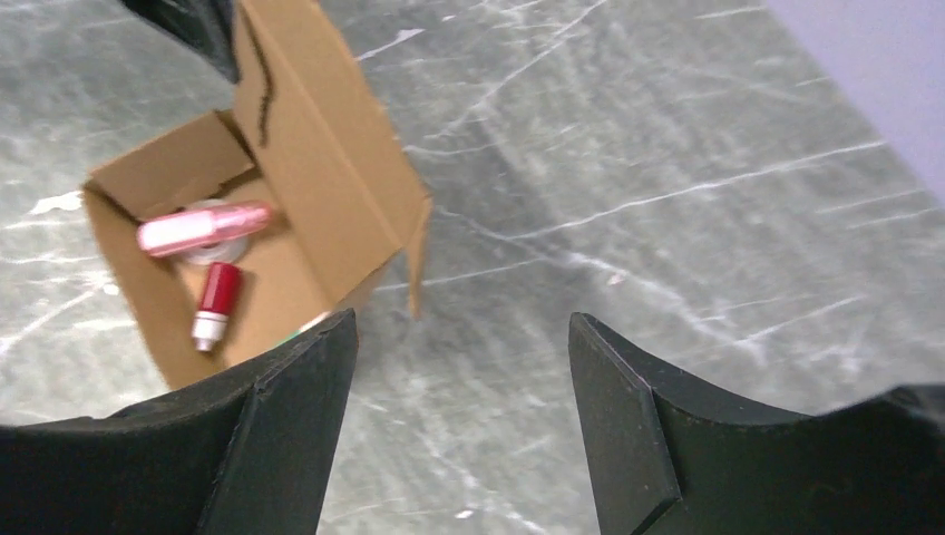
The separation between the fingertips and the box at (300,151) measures 173mm.
